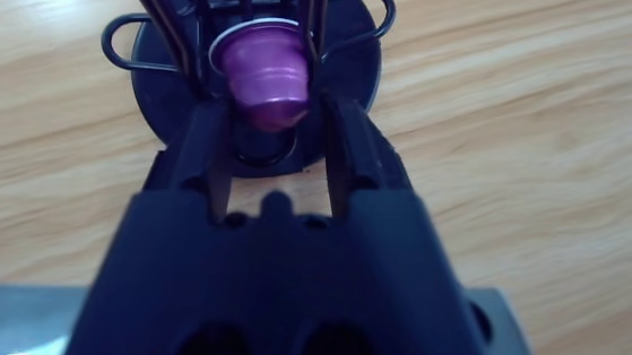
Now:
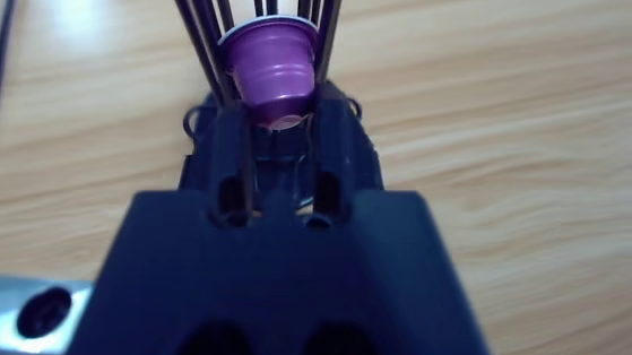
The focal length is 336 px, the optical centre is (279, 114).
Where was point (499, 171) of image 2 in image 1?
[594, 93]
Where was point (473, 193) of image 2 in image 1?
[561, 128]
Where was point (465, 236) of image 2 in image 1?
[555, 193]
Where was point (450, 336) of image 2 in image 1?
on the gripper
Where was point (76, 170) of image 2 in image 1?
out of view
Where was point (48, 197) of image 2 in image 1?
out of view
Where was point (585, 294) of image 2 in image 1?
out of view
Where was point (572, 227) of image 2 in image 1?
out of view
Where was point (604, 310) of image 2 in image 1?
out of view
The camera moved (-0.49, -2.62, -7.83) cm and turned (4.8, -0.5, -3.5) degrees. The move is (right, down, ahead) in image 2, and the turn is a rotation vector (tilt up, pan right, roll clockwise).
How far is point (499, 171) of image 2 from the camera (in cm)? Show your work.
Same point in image 1: (594, 93)
Lens distortion: small
Corrected for the turn = (594, 93) rotated by (-4.8, 0.5, 3.5) degrees = (600, 141)
Parallax in x = 600 - 499 = 101 px
Pixels from centre = 600 - 279 = 321 px
Depth = (focal length * move right - pixels from centre * move ahead) / parallax = (336 * (-0.49) - 321 * (-7.83)) / 101 = (-164.64 - (-2513.43)) / 101 = 2348.79 / 101 = 23.3 cm
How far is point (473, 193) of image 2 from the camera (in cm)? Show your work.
Same point in image 1: (561, 128)
Lens distortion: small
Corrected for the turn = (561, 128) rotated by (-4.8, 0.5, 3.5) degrees = (566, 174)
Parallax in x = 566 - 473 = 93 px
Pixels from centre = 566 - 279 = 287 px
Depth = (focal length * move right - pixels from centre * move ahead) / parallax = (336 * (-0.49) - 287 * (-7.83)) / 93 = (-164.64 - (-2247.21)) / 93 = 2082.57 / 93 = 22.4 cm
